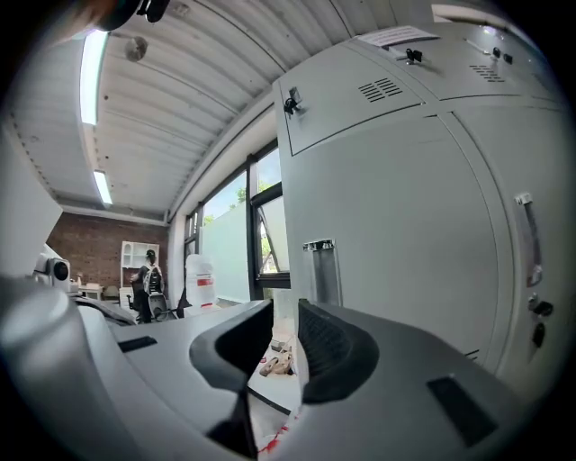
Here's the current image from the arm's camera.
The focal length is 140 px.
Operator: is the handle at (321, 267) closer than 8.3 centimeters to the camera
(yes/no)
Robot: no
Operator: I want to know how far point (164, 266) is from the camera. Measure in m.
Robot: 2.729 meters
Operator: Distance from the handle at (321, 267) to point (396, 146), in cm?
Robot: 19.2 centimeters
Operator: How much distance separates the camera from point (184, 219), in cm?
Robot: 283.7 centimeters
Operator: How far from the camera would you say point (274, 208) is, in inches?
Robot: 53.6 inches
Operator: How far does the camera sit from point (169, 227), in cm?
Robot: 290.2 centimeters
